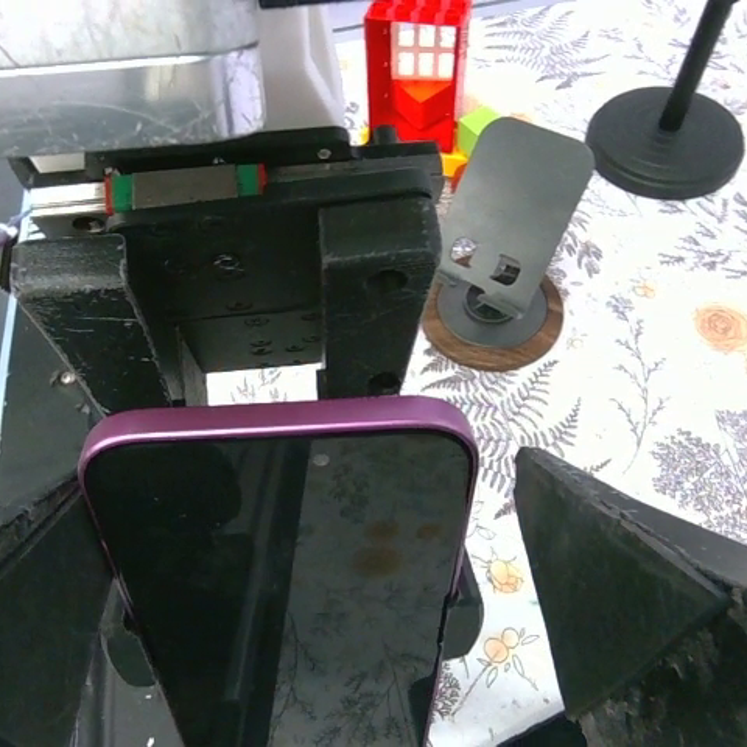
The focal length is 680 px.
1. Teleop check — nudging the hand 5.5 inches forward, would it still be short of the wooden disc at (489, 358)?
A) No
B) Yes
B) Yes
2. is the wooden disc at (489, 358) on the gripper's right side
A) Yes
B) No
A) Yes
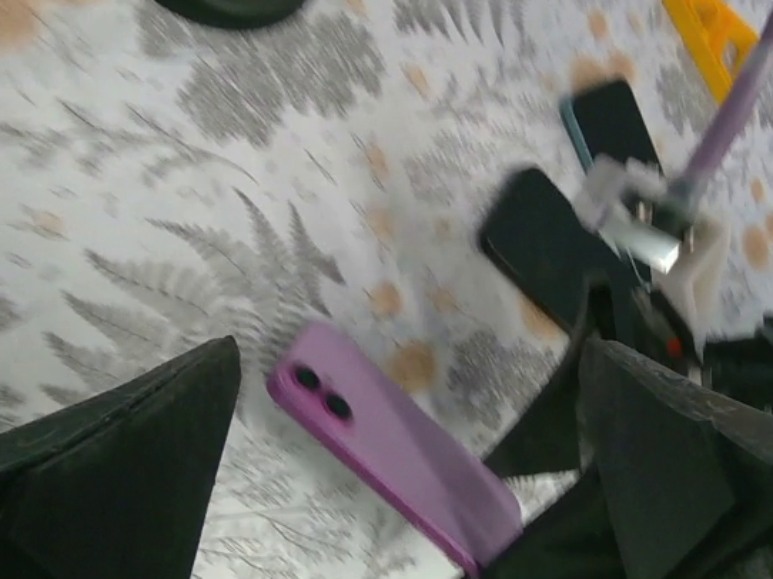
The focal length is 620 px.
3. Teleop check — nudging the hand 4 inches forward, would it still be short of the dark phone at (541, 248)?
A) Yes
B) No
A) Yes
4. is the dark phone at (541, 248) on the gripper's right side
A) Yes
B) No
A) Yes
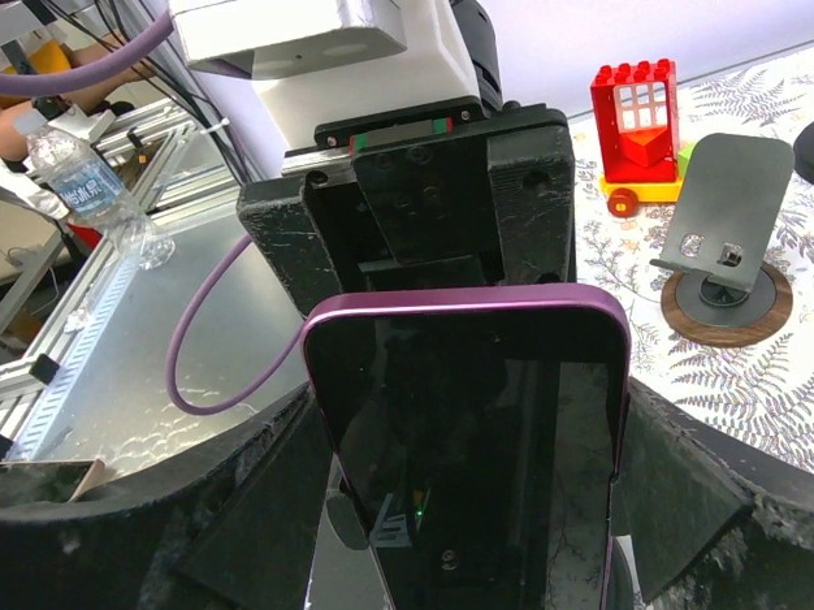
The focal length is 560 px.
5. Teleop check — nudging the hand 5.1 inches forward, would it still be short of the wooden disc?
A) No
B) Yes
B) Yes
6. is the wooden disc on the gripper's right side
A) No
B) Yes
B) Yes
